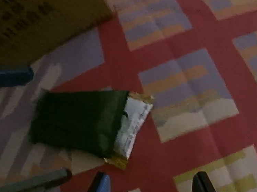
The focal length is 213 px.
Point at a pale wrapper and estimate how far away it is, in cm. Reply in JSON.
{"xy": [135, 128], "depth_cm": 15.0}
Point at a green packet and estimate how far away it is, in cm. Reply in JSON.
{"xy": [76, 121], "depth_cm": 15.6}
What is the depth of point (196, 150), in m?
0.14
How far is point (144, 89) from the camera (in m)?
0.17
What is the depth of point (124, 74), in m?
0.18
